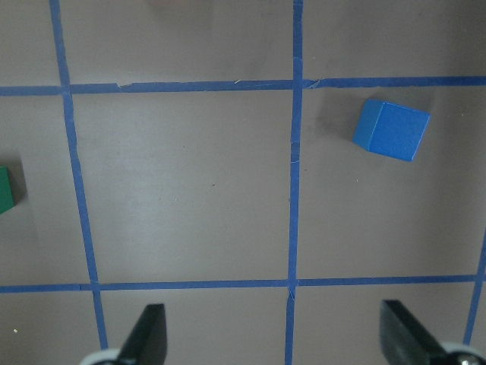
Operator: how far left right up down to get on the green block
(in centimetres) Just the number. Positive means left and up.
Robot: +27.9, +2.1
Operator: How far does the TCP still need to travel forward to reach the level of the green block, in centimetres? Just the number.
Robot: 23.5
